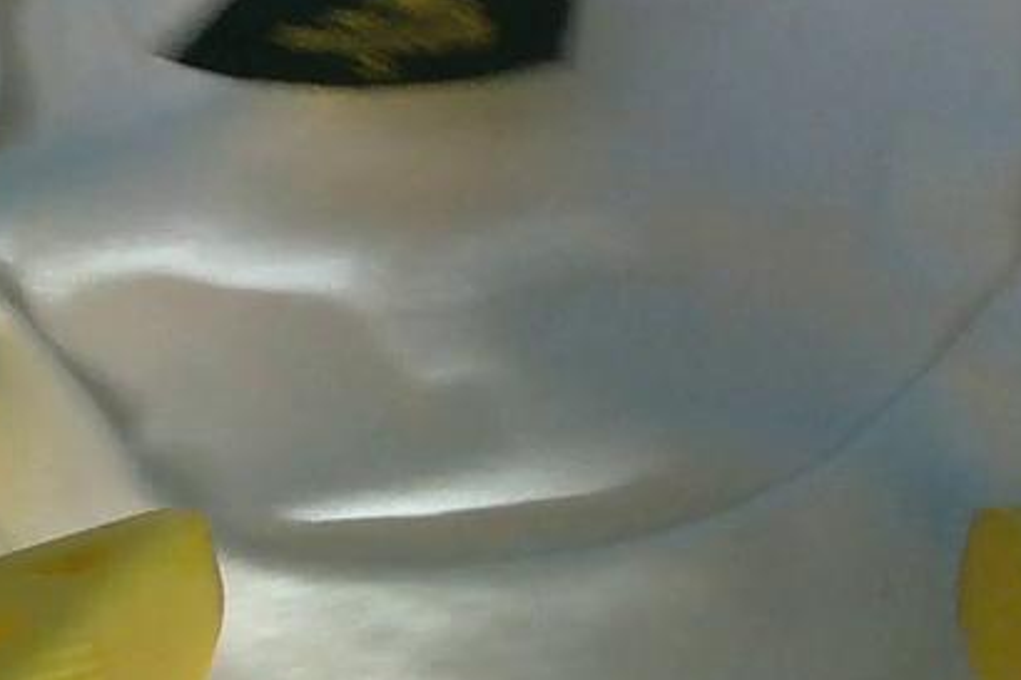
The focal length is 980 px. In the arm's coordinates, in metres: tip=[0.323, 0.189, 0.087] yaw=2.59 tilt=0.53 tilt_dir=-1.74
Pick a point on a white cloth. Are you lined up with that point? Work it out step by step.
White cloth: at (596, 389)
Going straight down, the gripper lands at: (636, 484)
Gap right in the image ≈ -0.005 m
Gap up in the image ≈ 0.011 m
Image right, in the arm's axes = (cos(yaw), sin(yaw)) = (cos(2.59), sin(2.59)) = (-0.852, 0.524)
Image up, in the arm's axes = (-sin(yaw), cos(yaw)) = (-0.524, -0.852)
Move = gap right · image right + gap up · image up = -0.005 · (-0.852, 0.524) + 0.011 · (-0.524, -0.852) = (-0.002, -0.012) m
Target = tip + move = (0.323, 0.189) + (-0.002, -0.012) = (0.321, 0.177) m
Distance to move = √((-0.002)² + (-0.012)²) = 0.012 m
Lined up (within 0.02 m)? 0.012 < 0.02, so yes
